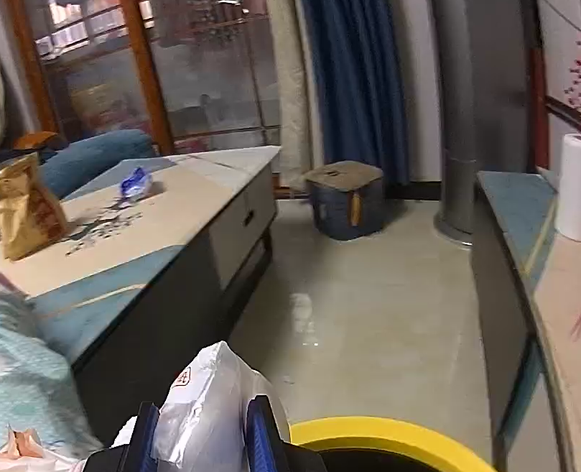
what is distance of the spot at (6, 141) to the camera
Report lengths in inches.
93.1 inches
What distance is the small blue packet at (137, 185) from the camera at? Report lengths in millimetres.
1254 millimetres
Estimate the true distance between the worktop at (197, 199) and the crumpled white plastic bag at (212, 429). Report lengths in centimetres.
113.5 centimetres
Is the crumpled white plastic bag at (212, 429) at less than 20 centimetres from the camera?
yes
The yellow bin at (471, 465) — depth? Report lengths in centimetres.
29.9 centimetres
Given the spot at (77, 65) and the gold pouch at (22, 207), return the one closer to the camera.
the gold pouch at (22, 207)
